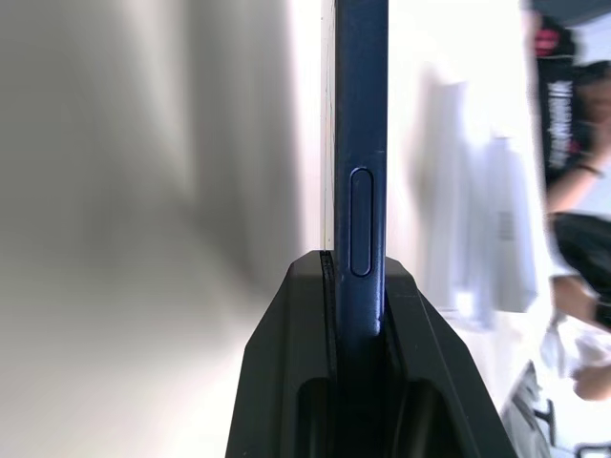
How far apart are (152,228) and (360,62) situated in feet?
0.235

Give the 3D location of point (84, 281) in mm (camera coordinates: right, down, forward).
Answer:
(-54, 13, 92)

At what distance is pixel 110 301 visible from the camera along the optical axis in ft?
0.314

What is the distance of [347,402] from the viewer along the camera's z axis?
0.210 ft

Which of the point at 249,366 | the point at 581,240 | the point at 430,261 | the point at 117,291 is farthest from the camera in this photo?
the point at 430,261

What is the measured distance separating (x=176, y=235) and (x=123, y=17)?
62 millimetres

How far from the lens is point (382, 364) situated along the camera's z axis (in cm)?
6.4

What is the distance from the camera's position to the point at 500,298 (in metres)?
0.353

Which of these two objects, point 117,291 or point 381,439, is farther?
point 117,291

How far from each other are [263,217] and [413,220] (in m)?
0.129

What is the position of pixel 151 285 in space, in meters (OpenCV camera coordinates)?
(-0.042, 0.015, 0.103)

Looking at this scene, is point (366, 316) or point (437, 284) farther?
point (437, 284)

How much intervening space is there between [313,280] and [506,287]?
1.091 ft

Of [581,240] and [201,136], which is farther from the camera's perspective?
[581,240]

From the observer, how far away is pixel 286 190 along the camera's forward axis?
149 millimetres

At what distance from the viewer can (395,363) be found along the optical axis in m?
0.060

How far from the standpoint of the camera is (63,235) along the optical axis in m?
0.089

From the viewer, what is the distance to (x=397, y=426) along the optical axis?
60 mm

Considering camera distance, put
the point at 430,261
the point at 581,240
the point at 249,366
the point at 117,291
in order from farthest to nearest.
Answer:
the point at 430,261 > the point at 581,240 > the point at 117,291 > the point at 249,366

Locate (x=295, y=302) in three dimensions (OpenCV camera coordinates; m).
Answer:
(-0.002, 0.014, 0.071)

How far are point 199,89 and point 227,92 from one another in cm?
1.2

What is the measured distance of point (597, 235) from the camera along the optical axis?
0.592ft
